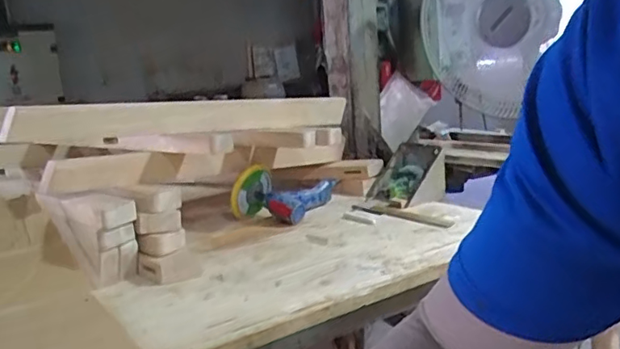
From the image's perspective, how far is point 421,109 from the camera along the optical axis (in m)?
1.707

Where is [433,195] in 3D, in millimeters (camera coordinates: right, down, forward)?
(270, 45, 1215)

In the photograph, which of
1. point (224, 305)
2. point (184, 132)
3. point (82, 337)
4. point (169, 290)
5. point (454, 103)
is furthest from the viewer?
point (454, 103)

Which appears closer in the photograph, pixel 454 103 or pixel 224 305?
pixel 224 305

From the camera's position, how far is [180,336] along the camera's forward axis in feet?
2.087

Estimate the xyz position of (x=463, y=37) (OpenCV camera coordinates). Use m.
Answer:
(0.453, -0.403, 1.634)

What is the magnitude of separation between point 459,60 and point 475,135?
0.545 m

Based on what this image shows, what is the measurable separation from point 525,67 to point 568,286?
1620 mm

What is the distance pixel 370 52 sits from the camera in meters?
1.448

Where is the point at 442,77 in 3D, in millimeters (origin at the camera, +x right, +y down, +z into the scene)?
(404, -293, 1687)

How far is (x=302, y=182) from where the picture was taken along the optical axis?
1437 millimetres

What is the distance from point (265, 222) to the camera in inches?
45.29

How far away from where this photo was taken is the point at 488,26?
1.218 metres

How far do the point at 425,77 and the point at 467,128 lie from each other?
1.589ft

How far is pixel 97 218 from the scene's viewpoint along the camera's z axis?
0.784 m

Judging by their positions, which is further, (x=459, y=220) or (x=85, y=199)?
(x=459, y=220)

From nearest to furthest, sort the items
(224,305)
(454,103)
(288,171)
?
(224,305), (288,171), (454,103)

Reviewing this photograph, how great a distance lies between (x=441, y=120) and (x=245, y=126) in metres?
1.124

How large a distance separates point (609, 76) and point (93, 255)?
0.756m

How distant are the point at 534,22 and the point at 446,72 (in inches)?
18.07

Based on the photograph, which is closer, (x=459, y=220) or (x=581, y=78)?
(x=581, y=78)

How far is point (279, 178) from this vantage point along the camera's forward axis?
1.343 m

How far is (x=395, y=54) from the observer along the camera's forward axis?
171.6 centimetres
